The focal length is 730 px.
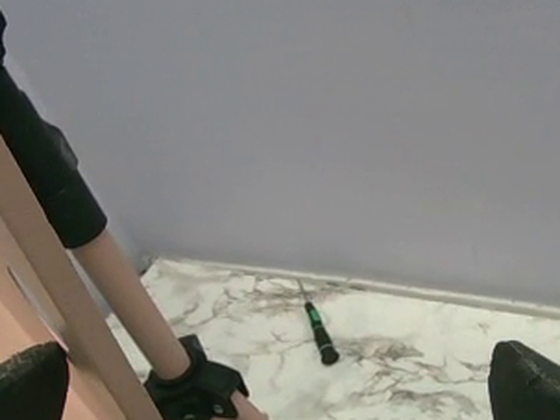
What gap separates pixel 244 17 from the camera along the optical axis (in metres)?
0.68

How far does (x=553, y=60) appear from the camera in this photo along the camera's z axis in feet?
1.81

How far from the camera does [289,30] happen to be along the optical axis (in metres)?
0.66

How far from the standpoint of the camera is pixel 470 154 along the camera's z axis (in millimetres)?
648

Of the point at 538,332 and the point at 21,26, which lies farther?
the point at 21,26

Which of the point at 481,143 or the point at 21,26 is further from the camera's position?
the point at 21,26

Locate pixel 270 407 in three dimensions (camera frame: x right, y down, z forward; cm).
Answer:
(-0.9, 20.3, 73.2)

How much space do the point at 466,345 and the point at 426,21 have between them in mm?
315

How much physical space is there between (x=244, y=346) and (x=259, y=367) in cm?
4.0

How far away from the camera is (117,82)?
2.742 feet

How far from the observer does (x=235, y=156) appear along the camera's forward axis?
2.678ft

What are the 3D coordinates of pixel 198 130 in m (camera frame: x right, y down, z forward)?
(-0.090, -0.087, 0.819)

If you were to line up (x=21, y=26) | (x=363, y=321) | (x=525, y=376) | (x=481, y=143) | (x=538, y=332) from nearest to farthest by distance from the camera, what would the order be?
(x=525, y=376)
(x=481, y=143)
(x=538, y=332)
(x=363, y=321)
(x=21, y=26)

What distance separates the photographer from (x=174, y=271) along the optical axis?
97.9 cm

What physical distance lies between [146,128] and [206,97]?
0.12 meters

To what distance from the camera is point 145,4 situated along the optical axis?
73.5cm

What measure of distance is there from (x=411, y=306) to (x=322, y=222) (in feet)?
0.44

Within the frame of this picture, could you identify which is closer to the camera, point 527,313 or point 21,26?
point 527,313

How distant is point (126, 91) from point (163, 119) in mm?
52

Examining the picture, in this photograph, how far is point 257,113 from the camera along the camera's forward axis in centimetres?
75.4

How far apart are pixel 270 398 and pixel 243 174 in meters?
0.25

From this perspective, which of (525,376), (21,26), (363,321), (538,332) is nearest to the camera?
(525,376)

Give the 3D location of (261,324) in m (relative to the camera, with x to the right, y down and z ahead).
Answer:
(-0.021, 0.134, 0.837)
